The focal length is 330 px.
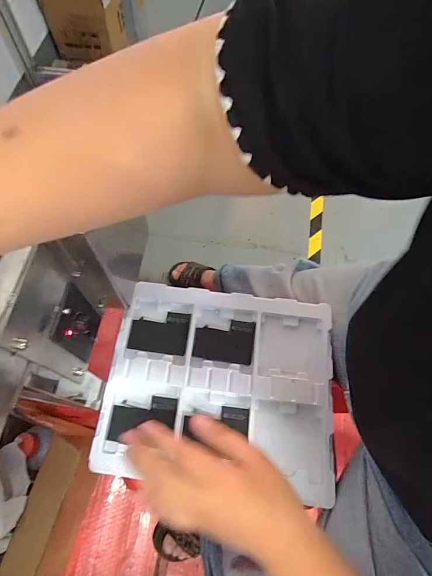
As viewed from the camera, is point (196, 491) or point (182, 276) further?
point (182, 276)

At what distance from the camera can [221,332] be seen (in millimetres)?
500

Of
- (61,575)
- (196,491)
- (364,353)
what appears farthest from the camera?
(61,575)

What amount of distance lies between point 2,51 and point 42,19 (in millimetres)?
379

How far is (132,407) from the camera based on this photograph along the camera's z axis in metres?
0.447

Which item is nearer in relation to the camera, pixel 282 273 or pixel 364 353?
pixel 364 353

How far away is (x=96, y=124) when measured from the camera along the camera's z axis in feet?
0.540

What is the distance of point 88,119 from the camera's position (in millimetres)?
164

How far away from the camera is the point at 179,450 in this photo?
26.0cm

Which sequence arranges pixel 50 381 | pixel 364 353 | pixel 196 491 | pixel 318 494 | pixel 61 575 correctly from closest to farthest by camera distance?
1. pixel 196 491
2. pixel 318 494
3. pixel 364 353
4. pixel 50 381
5. pixel 61 575

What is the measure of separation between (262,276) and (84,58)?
60.06 inches

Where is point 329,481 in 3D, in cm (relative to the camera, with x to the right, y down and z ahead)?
(14.6, 25.2, 41.3)

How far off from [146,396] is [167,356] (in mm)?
64

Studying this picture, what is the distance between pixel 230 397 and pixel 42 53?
74.91 inches

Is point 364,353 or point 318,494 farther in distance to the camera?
point 364,353

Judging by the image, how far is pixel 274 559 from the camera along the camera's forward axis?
0.743 feet

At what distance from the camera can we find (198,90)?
167 millimetres

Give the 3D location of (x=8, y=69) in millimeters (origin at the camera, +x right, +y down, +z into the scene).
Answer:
(-798, -830, 1270)

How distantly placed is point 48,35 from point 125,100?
1.862 m

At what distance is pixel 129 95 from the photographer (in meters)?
0.165

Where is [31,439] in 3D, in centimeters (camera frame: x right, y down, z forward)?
(-37.2, 30.7, 61.6)

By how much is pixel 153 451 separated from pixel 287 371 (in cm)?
27.3

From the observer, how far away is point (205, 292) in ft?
1.715
